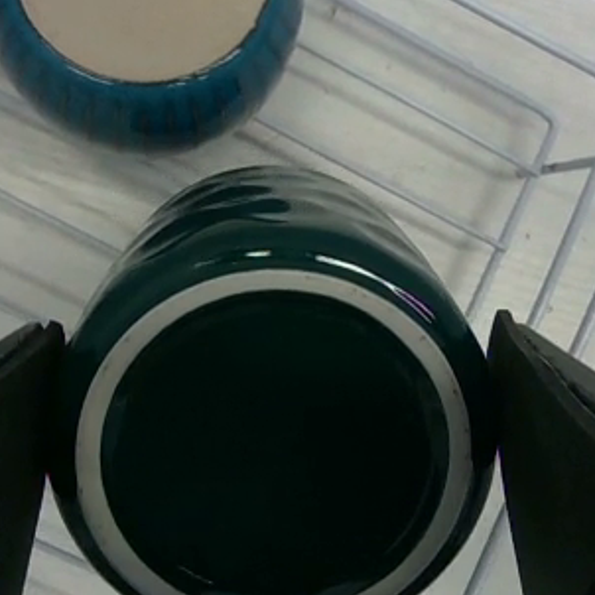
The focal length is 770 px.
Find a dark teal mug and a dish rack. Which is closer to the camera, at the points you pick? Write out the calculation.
Dark teal mug: pixel (270, 465), depth ≈ 13.0 cm
Dish rack: pixel (572, 125), depth ≈ 28.9 cm
Comparison: 13.0 < 28.9
Answer: dark teal mug
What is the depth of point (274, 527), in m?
0.132
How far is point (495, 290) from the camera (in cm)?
28.0
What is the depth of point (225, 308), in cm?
12.4
